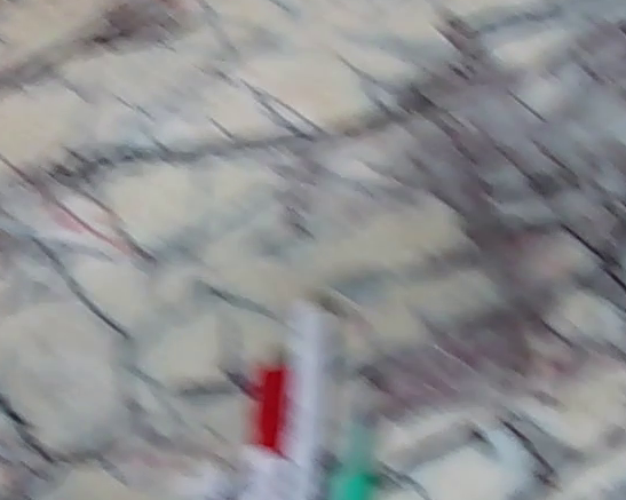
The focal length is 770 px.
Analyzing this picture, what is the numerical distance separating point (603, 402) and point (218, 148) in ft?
0.788

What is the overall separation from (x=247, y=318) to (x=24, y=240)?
183 mm

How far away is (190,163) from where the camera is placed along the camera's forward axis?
16.21 inches

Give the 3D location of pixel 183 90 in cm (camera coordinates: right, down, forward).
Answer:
(-7.3, -9.2, 43.6)

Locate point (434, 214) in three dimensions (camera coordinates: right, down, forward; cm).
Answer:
(5.3, -1.5, 33.0)

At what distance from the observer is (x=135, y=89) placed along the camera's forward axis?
0.459 meters

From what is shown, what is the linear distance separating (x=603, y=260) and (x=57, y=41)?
0.413 meters

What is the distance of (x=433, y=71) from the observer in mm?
357

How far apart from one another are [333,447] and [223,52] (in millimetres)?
236

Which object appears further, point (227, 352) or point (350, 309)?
point (227, 352)

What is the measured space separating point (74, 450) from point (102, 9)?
30.7 centimetres

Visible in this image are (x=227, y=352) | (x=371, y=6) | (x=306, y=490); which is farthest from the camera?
(x=371, y=6)

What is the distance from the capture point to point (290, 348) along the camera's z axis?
339 millimetres

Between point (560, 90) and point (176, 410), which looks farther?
point (176, 410)

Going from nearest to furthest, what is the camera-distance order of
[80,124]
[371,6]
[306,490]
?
1. [306,490]
2. [371,6]
3. [80,124]

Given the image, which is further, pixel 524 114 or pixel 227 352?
pixel 227 352

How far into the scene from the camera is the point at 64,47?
20.27 inches

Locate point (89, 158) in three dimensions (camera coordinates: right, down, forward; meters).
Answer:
(-0.135, -0.056, 0.455)

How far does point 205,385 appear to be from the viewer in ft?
1.159

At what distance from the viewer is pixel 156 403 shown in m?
0.362

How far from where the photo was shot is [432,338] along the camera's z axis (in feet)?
1.017

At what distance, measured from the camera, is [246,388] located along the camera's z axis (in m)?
0.342

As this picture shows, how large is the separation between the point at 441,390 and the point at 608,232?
0.300 feet
